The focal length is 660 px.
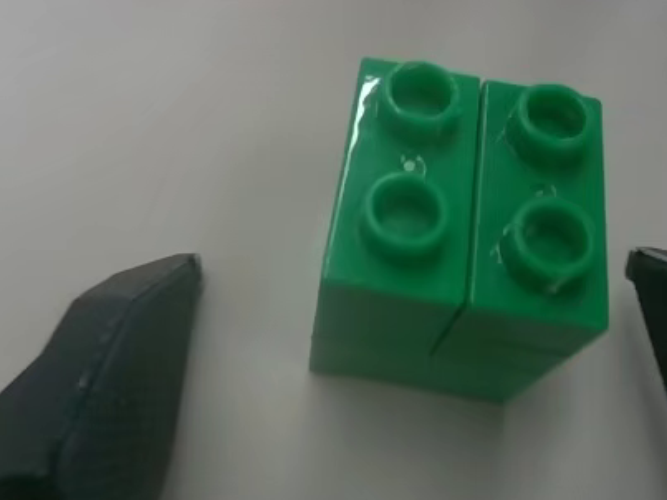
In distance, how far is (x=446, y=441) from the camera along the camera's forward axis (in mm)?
97

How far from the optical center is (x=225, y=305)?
0.104m

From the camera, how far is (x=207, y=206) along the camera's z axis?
110 millimetres

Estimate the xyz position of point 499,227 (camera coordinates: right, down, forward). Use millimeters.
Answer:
(20, -3, 80)

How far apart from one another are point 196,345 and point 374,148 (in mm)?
42

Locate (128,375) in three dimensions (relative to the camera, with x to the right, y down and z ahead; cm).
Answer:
(-2.1, 1.3, 6.9)

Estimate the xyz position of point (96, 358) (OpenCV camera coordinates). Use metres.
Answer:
(-0.023, 0.011, 0.064)

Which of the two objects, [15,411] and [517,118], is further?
[517,118]

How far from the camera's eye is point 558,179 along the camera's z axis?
0.273 ft

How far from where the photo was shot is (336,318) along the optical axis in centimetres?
8.5

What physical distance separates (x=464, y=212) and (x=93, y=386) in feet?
0.152

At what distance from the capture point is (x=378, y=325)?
8.5 centimetres

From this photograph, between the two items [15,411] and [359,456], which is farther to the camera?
[359,456]

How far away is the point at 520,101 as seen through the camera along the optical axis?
8.5 cm

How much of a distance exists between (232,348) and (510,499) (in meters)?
0.046

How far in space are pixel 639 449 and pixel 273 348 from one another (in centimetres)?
5.7

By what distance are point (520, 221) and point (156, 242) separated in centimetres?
6.0

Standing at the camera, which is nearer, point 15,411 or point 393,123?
point 15,411

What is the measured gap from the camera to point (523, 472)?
0.312ft

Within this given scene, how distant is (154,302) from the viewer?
79 millimetres

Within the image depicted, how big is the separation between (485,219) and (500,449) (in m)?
0.038
